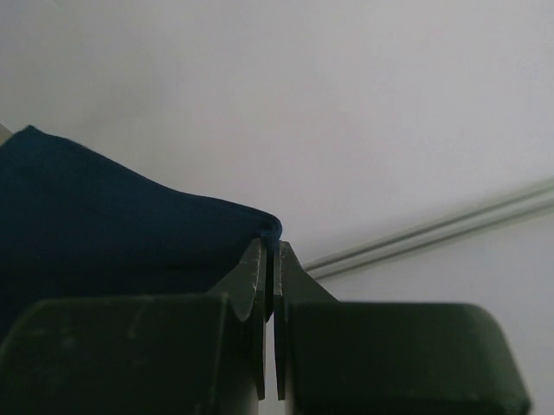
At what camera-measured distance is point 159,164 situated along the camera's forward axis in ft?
1.642

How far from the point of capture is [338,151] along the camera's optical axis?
0.452 meters

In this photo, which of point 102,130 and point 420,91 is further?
point 102,130

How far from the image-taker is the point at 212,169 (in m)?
0.497

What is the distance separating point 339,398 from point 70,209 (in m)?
0.208

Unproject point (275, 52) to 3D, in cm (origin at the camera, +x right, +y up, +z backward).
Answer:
(-0.3, 17.1, -37.2)

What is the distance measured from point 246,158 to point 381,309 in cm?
45.2

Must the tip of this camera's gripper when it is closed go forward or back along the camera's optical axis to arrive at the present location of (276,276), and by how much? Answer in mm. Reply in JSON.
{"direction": "back", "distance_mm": 48}

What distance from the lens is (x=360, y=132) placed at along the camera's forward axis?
42.9 cm

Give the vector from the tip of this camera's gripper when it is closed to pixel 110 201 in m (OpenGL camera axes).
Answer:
(-0.093, 0.021, -0.043)

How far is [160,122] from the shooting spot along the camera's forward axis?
0.450m

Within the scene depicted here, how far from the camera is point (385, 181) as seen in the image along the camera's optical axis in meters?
0.479

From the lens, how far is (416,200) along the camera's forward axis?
1.629ft

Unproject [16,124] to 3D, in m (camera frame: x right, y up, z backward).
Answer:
(-0.373, 0.118, -0.477)

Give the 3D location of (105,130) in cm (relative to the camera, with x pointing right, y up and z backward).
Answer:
(-24.1, 10.6, -46.9)

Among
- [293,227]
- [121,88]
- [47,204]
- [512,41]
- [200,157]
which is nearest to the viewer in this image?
[47,204]

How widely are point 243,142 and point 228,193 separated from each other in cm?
10.0

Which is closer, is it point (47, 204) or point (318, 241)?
point (47, 204)

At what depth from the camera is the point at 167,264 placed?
0.581 ft

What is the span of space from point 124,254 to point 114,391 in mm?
167

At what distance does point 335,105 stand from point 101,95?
297mm

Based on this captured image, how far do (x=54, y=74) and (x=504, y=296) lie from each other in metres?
0.624

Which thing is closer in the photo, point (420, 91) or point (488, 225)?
point (420, 91)

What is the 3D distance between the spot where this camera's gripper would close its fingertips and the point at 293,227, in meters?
0.418

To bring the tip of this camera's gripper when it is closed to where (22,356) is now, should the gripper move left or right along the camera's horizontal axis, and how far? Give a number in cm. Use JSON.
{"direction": "left", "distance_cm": 2.1}

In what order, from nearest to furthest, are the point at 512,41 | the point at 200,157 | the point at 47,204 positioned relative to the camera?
the point at 47,204 → the point at 512,41 → the point at 200,157

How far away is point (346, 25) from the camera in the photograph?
34.5 centimetres
